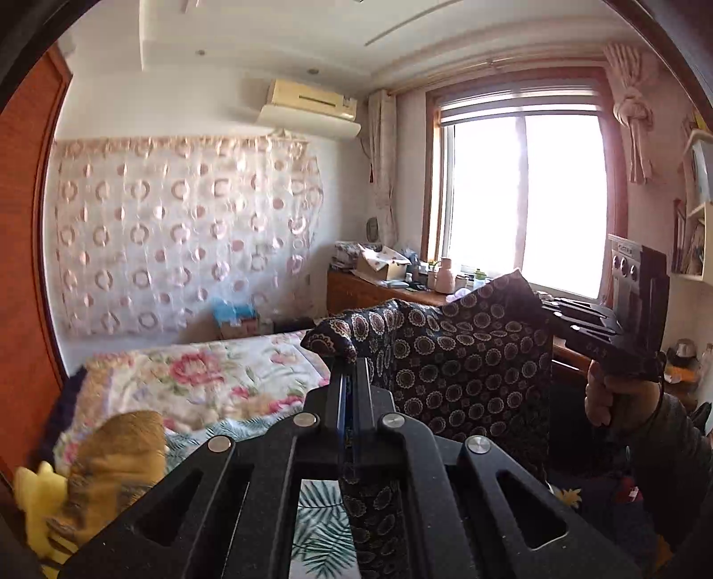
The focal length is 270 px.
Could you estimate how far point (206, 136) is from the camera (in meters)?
1.551

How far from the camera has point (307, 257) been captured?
2.282m

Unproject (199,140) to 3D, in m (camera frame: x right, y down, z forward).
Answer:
(-1.086, -1.144, 1.531)

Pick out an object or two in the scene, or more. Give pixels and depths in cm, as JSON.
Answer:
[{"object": "dark patterned cloth", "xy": [463, 364], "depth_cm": 17.6}, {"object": "bed", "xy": [200, 382], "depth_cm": 101.5}]

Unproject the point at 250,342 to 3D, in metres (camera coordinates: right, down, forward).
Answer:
(-0.545, 0.241, 1.438)

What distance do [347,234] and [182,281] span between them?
147.4 cm

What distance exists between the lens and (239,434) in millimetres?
730

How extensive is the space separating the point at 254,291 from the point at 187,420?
4.660 feet

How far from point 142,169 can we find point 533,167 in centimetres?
262.1

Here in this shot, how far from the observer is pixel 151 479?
251 mm

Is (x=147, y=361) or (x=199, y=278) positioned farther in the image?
(x=199, y=278)

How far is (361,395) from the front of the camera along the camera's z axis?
94 mm

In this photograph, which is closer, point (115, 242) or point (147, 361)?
point (147, 361)

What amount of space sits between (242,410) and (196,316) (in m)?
1.274

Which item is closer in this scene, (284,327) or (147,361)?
(147,361)

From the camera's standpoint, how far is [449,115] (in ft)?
5.585

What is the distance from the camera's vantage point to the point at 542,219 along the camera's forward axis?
53.37 inches

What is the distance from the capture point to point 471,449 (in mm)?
61
